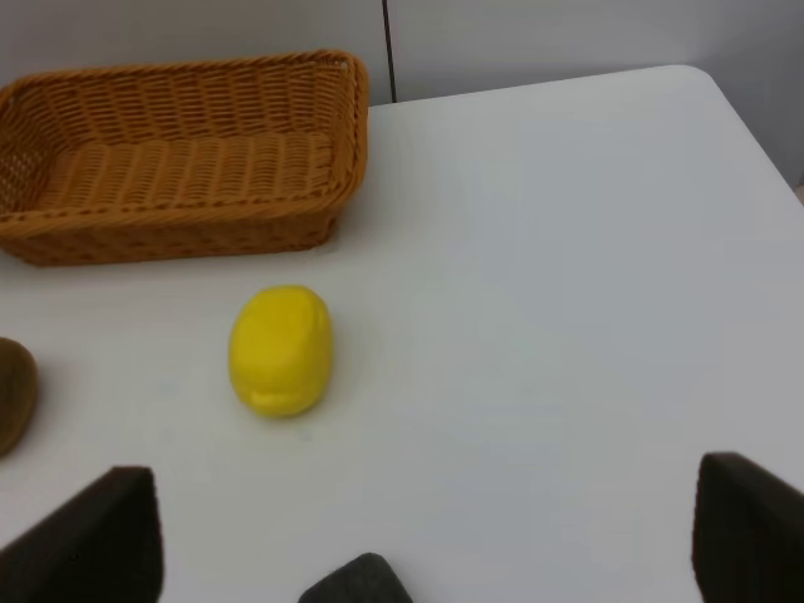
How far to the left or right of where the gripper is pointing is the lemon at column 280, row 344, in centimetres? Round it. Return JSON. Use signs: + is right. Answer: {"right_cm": -7}
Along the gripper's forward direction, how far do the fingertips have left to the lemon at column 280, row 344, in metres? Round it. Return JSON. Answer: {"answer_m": 0.28}
